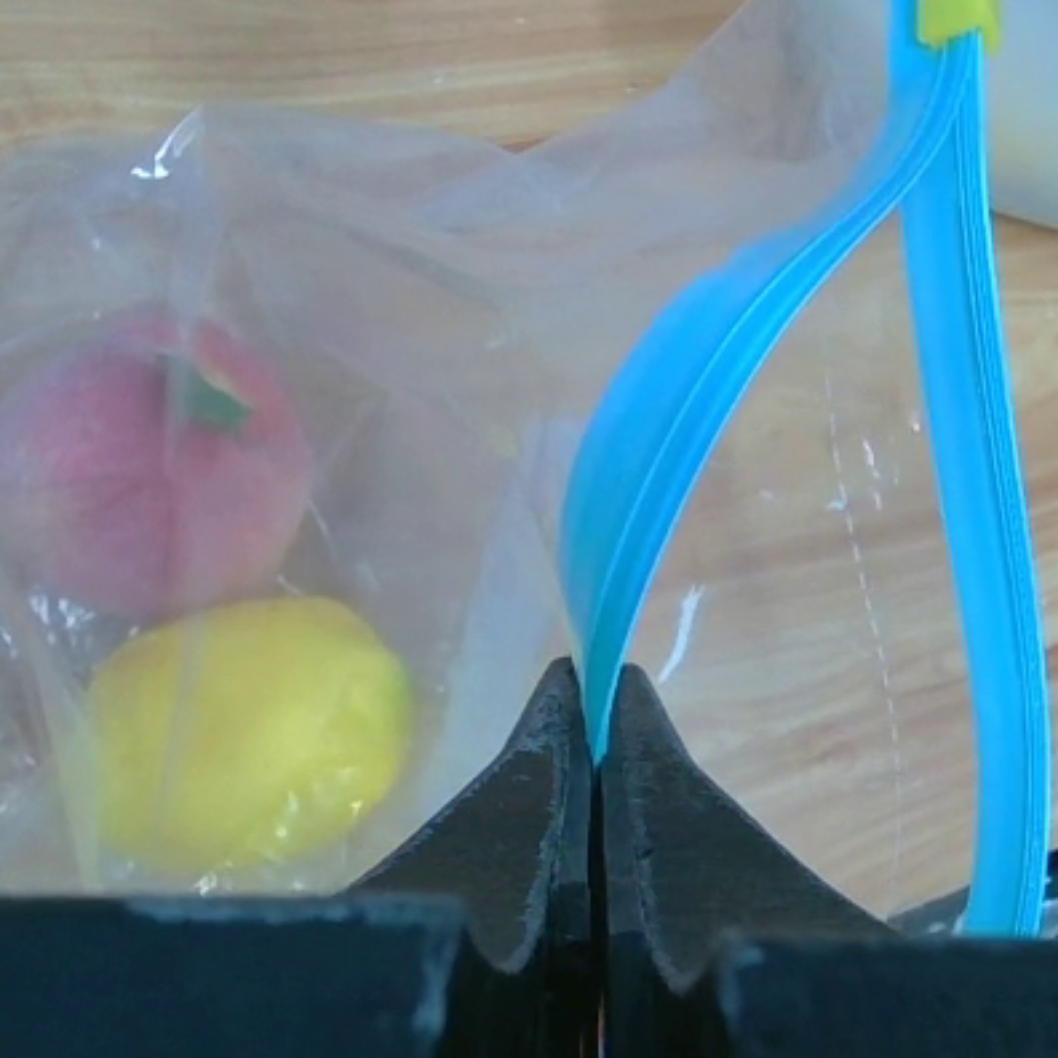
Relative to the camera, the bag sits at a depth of 336 mm.
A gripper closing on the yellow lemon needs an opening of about 83 mm.
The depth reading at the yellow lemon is 304 mm.
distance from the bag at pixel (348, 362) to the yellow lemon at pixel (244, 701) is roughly 102 mm
